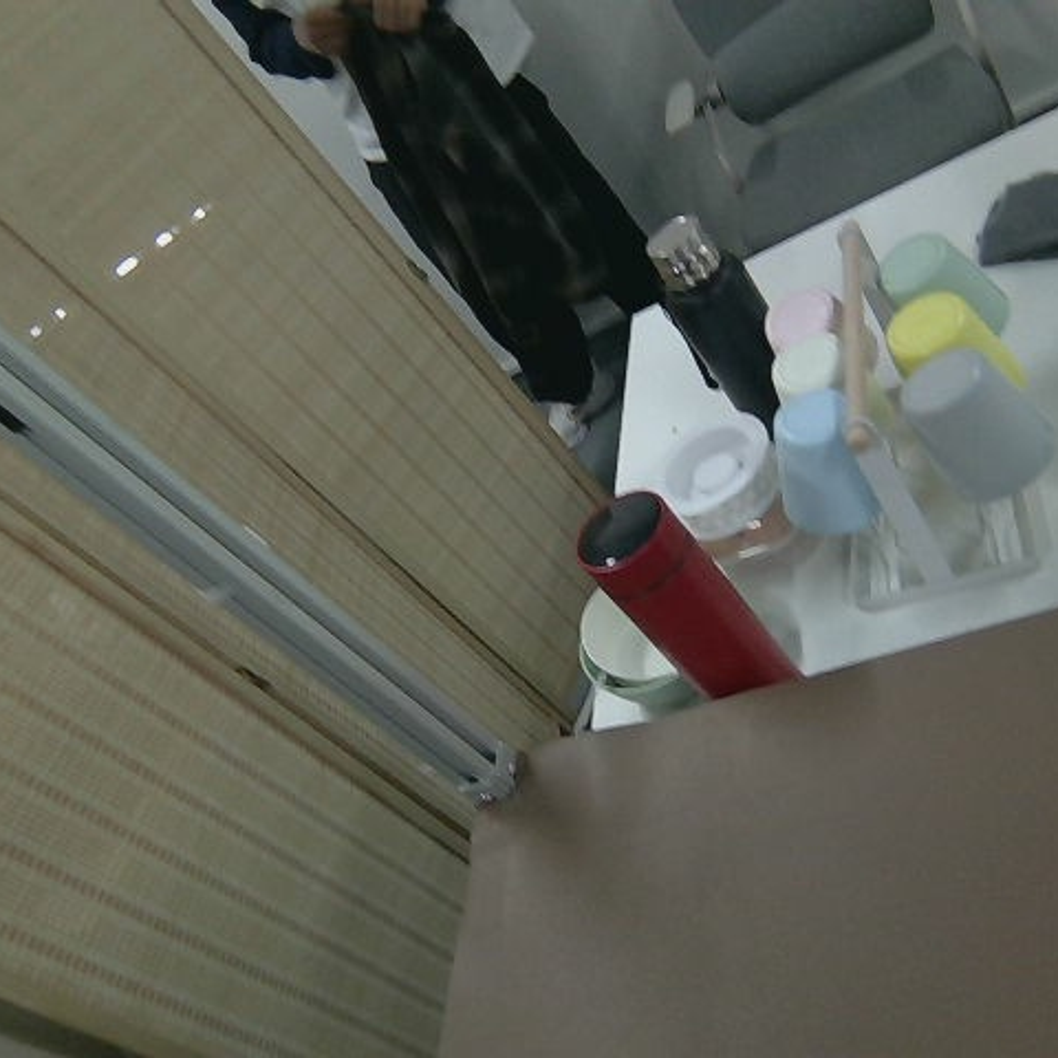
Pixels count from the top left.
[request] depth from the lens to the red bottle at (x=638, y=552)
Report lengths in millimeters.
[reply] 647 millimeters.
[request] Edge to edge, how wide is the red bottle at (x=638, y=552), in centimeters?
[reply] 6.6 centimeters wide.
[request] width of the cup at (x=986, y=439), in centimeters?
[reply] The cup at (x=986, y=439): about 7.2 centimeters.
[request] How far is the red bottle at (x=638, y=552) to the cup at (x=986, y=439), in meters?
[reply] Around 0.261 meters.
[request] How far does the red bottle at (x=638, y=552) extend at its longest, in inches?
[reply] I'd guess 6.4 inches.
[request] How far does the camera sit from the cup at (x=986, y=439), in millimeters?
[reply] About 706 millimeters.
